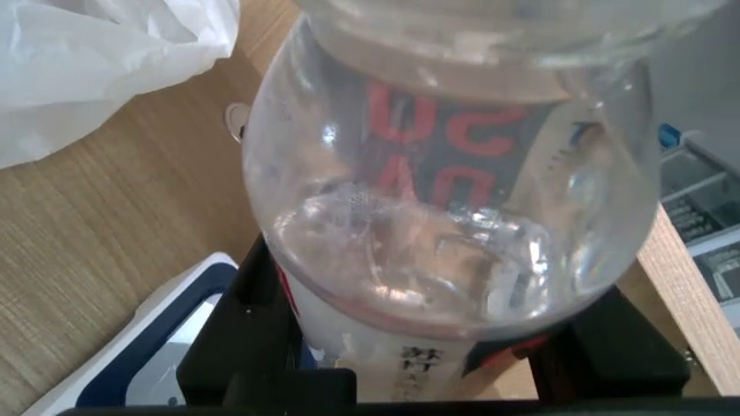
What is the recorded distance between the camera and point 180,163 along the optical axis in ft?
0.93

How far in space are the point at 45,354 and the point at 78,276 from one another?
0.132ft

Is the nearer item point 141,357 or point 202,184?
point 141,357

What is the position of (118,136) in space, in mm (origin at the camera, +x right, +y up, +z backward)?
(-172, 47, -253)

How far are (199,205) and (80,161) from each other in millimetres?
78

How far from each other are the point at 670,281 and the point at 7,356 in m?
0.37

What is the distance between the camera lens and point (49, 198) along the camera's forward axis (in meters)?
0.20

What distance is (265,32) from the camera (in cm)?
41.0

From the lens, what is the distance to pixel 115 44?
0.16 meters

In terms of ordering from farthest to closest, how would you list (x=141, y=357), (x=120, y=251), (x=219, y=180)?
1. (x=219, y=180)
2. (x=120, y=251)
3. (x=141, y=357)

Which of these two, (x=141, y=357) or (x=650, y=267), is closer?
(x=141, y=357)

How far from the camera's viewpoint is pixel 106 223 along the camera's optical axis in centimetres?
22.2

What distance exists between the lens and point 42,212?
7.82 inches

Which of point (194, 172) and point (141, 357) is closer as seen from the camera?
point (141, 357)

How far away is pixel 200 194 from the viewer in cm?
28.5

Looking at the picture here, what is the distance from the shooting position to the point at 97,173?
231 millimetres

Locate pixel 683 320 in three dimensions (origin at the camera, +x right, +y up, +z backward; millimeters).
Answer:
(213, -78, -250)

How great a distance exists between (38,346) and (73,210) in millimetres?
75

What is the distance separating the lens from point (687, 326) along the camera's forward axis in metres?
0.25

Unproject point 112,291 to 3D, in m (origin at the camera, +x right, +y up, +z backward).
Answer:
(-0.145, -0.048, -0.208)

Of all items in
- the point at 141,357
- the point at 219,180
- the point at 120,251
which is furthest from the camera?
the point at 219,180

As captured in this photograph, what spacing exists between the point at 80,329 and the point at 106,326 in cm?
1.2
